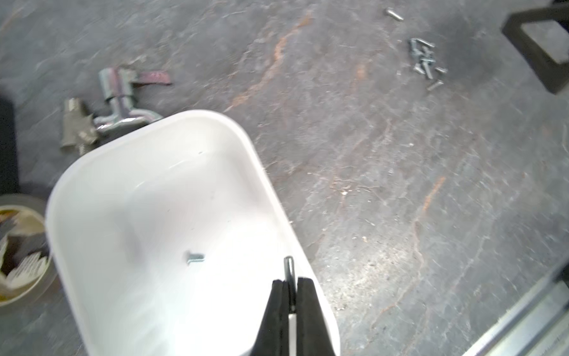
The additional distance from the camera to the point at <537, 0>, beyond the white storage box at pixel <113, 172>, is 127 mm.
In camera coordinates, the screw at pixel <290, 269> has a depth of 82 mm.
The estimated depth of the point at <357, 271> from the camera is 240 mm.
